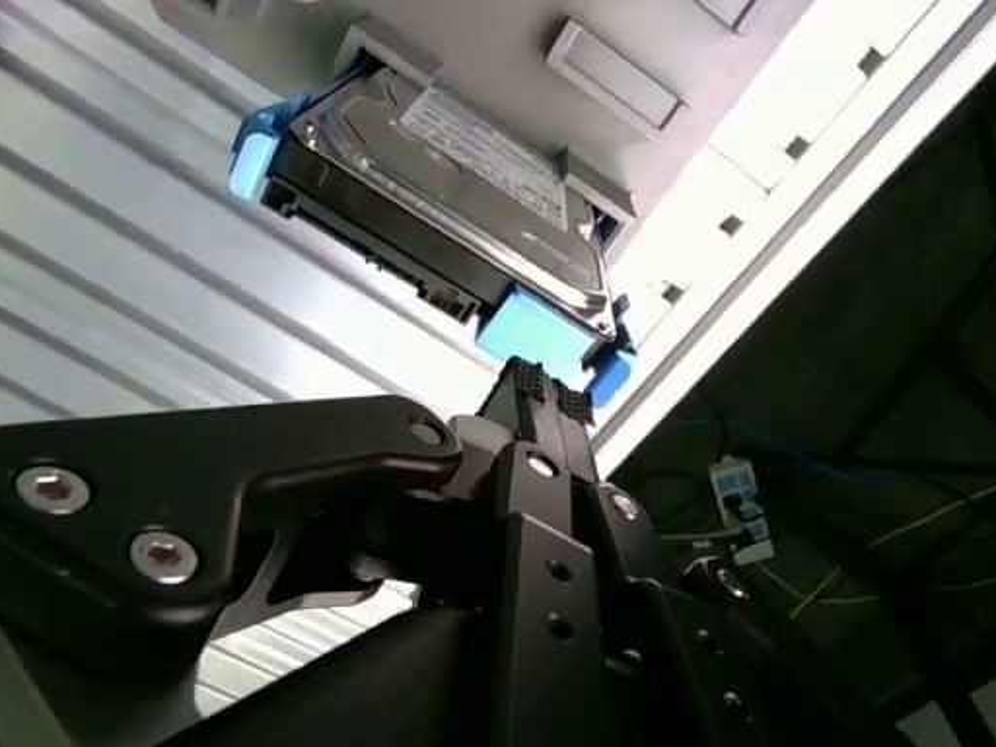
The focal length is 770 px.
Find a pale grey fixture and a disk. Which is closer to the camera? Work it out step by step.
Pale grey fixture: pixel (646, 86), depth ≈ 29.9 cm
Disk: pixel (430, 183), depth ≈ 20.5 cm
Comparison: 20.5 < 29.9
Closer to the camera: disk
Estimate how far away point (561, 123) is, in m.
0.314
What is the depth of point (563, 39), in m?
0.289
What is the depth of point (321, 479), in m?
0.095
